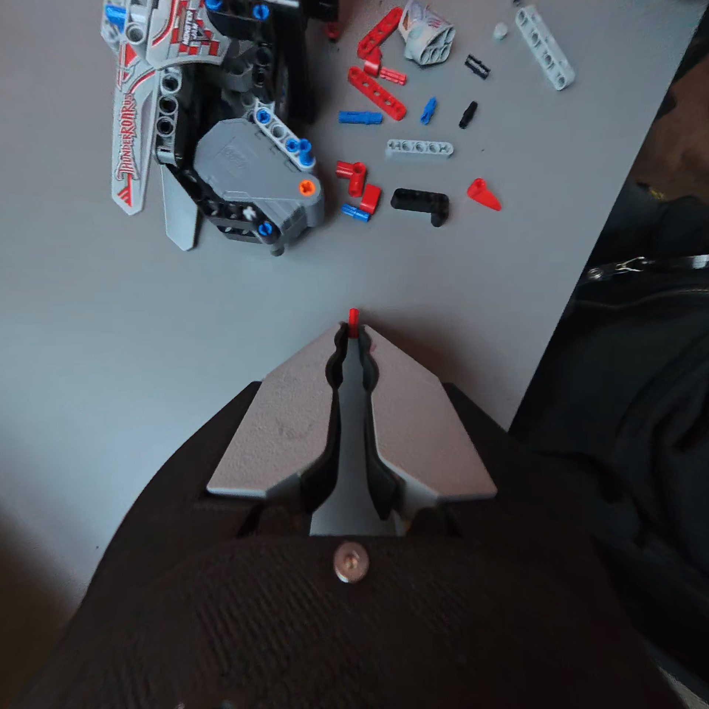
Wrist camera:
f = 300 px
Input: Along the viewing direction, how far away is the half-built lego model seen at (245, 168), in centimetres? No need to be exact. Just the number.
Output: 12
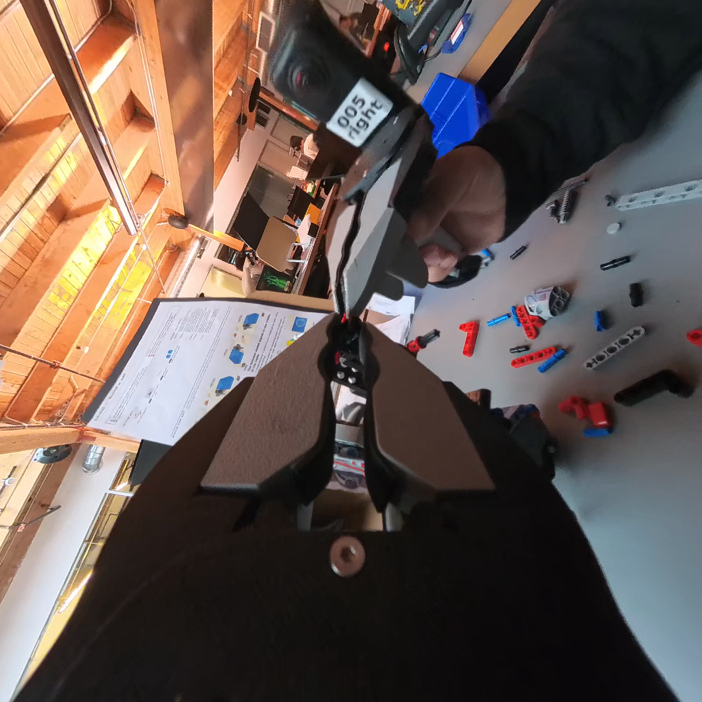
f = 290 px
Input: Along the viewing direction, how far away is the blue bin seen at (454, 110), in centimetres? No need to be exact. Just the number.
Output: 48
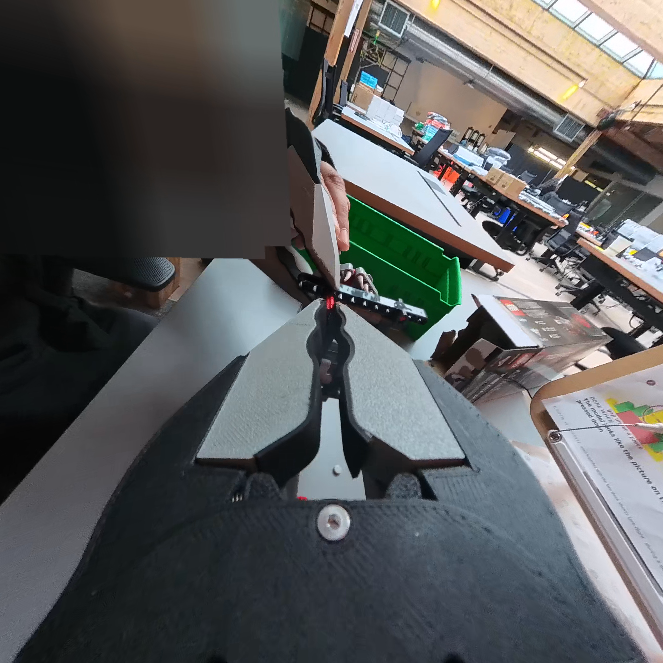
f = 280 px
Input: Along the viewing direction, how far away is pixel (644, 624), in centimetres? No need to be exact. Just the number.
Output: 25
